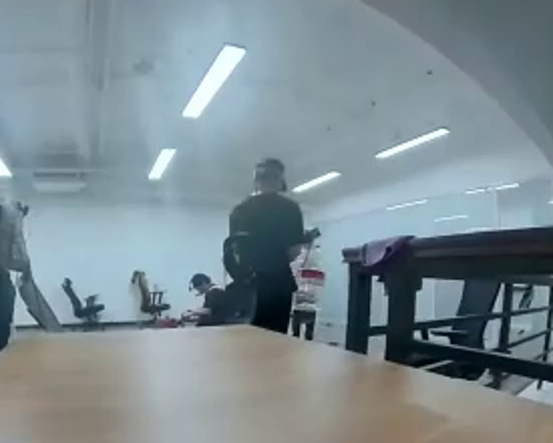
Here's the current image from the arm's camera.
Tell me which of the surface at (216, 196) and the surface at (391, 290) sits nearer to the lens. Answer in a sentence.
Between the surface at (216, 196) and the surface at (391, 290), the one that comes first in depth is the surface at (391, 290).

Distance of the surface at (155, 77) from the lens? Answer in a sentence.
The camera is separated from the surface at (155, 77) by 3.39 meters.

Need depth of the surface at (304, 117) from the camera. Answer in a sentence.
Looking through the camera, the surface at (304, 117) is about 4.62 meters away.

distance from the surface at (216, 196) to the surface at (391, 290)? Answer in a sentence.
Taking depth into account, the surface at (216, 196) and the surface at (391, 290) are 5.33 meters apart.

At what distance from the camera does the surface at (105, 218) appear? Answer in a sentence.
The surface at (105, 218) appears at a camera distance of 5.01 meters.

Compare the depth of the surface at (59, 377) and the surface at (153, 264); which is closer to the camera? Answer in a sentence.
Of the surface at (153, 264) and the surface at (59, 377), the one nearer the lens is the surface at (59, 377).

